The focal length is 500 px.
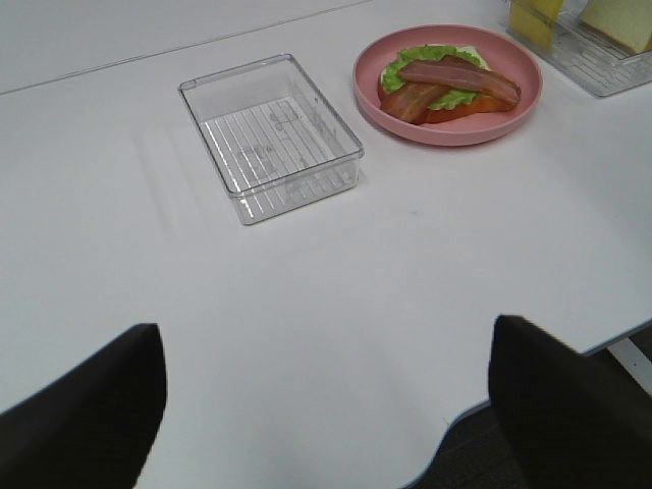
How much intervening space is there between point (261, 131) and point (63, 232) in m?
0.223

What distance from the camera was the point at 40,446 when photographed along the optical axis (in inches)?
2.77

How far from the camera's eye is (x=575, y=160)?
510 mm

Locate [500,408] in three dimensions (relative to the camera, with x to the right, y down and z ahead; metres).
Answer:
(0.040, 0.042, 0.115)

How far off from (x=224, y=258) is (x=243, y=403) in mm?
134

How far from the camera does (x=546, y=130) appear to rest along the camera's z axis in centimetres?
54.1

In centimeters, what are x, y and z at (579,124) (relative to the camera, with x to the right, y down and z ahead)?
(27.4, -10.5, 54.6)

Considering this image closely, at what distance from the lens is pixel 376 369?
0.371 m

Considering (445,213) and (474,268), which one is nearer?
(474,268)

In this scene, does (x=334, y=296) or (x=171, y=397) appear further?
(x=334, y=296)

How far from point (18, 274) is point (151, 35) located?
1.336 feet

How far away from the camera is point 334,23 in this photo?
2.332 ft

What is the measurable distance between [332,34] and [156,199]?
35.4cm

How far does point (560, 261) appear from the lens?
1.406 ft

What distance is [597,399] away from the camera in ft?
0.265

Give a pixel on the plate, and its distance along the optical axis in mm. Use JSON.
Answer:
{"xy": [449, 138], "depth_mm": 511}

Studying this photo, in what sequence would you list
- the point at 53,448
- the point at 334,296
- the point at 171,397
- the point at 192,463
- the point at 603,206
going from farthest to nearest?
the point at 603,206 → the point at 334,296 → the point at 171,397 → the point at 192,463 → the point at 53,448

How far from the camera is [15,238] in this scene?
46.8 cm
